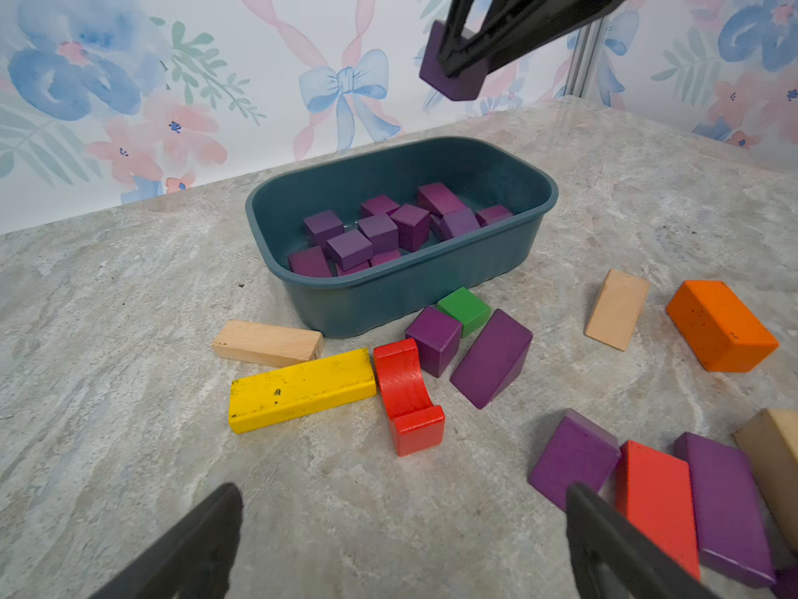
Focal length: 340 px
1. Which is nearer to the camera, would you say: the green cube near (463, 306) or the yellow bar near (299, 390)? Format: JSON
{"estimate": "yellow bar"}
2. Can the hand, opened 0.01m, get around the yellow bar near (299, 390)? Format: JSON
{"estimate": false}
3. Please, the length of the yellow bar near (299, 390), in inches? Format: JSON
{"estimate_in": 3.5}
